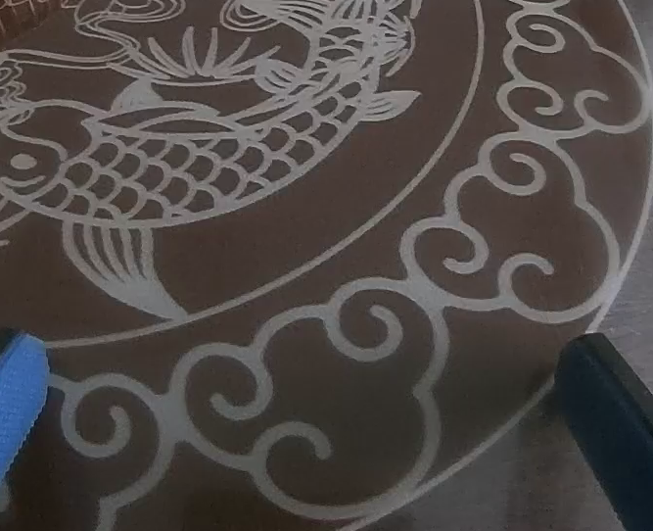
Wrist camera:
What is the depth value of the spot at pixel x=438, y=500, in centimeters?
11.1
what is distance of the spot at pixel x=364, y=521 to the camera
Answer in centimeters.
10.9
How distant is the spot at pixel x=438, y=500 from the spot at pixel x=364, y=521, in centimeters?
1.5
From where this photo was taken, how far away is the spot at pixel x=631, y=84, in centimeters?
16.2
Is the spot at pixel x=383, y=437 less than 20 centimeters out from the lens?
Yes.
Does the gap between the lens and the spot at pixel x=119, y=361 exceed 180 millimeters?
No.
